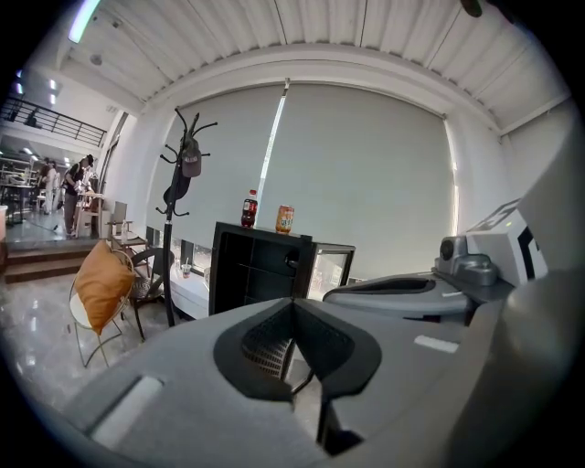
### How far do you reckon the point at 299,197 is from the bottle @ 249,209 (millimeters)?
561 mm

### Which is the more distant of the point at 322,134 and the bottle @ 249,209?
The point at 322,134

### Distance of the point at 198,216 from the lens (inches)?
47 in

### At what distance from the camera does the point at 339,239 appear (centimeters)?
101 cm

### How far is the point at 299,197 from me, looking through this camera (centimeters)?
105 cm

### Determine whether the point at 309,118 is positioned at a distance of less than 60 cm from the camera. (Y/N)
N

